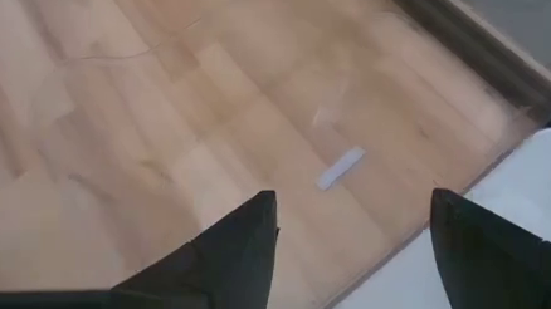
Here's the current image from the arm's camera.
Pixel (261,275) and pixel (64,275): how much farther off is the second one? No need to be exact. Spell it out. eight inches
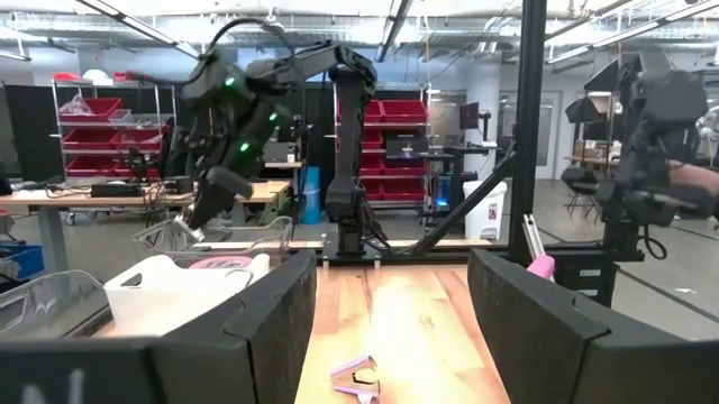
Pixel (229,64) and pixel (667,26): how much farther off is the second one? No need to be exact. Spell it out. one hundred fifty-eight inches
